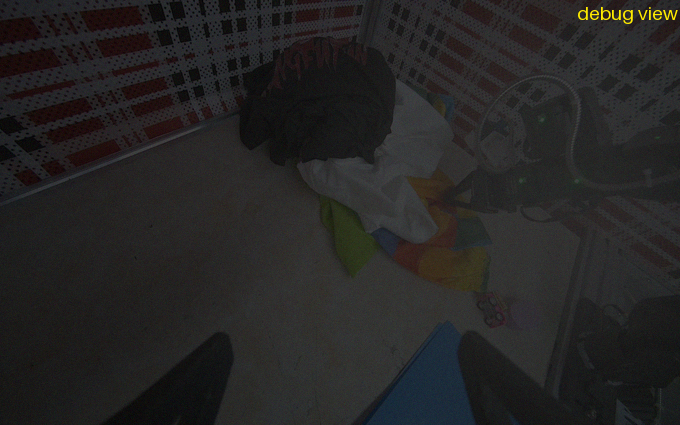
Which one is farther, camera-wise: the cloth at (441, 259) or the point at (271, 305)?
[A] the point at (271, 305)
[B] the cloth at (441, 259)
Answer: [B]
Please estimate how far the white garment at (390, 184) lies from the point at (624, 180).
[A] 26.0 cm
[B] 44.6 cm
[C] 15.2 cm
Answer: [A]
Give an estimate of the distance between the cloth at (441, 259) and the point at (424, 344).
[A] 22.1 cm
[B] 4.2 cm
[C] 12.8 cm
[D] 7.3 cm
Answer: [C]
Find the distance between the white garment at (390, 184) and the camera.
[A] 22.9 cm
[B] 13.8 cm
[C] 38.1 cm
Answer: [C]
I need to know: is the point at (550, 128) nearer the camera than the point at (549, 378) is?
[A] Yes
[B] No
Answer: [A]
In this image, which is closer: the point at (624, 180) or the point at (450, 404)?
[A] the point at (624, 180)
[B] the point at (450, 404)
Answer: [A]
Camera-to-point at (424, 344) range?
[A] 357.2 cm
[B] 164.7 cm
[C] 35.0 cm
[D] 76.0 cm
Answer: [C]
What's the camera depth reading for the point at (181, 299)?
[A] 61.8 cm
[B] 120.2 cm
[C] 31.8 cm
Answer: [C]
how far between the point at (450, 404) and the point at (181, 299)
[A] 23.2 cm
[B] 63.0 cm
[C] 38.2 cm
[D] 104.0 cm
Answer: [C]
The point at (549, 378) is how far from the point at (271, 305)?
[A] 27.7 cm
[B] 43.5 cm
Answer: [B]
